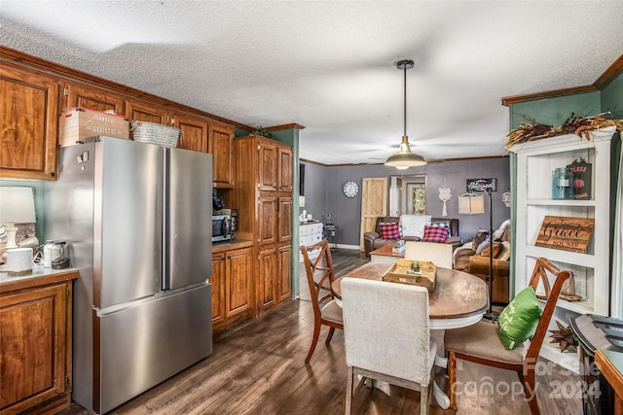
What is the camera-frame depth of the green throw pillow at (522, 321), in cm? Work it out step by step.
Opposite edges: (538, 299), (500, 341)
Physical size across the line of sight ≈ 34.3 cm
Size in pixels = sqrt((538 - 500)^2 + (341 - 299)^2) = 57 px
Focal length ≈ 310 px
Depth = focal length * physical size / size in pixels = 310 * 34.3 / 57 = 186.5 cm
